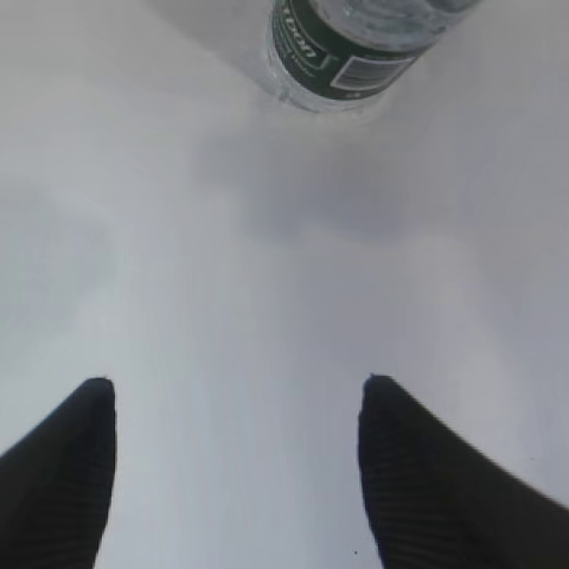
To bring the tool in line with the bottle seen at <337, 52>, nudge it right.
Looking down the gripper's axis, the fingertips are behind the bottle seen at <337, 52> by 9.7 cm.
